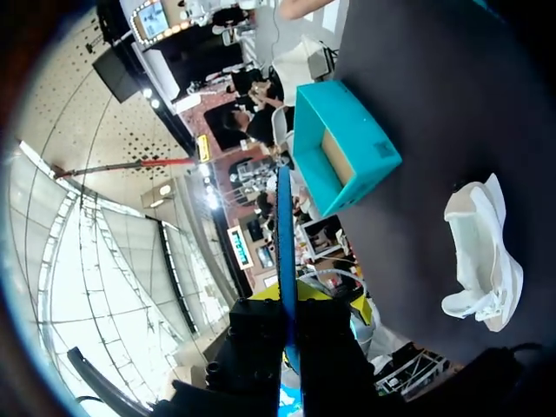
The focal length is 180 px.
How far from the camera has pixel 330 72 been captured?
960 mm

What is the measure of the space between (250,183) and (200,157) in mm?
2245

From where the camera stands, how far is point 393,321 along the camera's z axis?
643mm

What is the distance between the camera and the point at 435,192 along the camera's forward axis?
0.954ft

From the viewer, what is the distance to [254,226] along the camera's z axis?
696.5 centimetres

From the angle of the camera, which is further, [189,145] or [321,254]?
[189,145]

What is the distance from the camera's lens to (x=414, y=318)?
1.521 feet

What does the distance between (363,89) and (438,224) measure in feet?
1.213

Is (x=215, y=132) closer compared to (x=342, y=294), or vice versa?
(x=342, y=294)

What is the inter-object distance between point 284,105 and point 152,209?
614.0 centimetres

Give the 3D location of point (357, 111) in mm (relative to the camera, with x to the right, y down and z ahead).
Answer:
(165, -253, 381)

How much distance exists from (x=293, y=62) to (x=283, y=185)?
1.607 metres

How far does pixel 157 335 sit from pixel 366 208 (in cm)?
560.7

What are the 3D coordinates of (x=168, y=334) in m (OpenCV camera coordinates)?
(-3.469, 3.401, 3.451)

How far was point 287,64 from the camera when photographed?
114.5 centimetres

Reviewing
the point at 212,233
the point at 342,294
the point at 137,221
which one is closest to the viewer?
the point at 342,294

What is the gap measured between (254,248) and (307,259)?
4662 millimetres

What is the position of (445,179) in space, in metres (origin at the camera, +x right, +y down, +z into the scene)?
(0.296, -0.066, 0.254)

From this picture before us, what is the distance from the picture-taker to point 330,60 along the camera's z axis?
88.2 cm

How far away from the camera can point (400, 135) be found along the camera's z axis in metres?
0.327

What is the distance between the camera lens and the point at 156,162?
485.7 centimetres

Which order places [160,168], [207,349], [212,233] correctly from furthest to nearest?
1. [212,233]
2. [160,168]
3. [207,349]

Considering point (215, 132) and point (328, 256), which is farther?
point (215, 132)
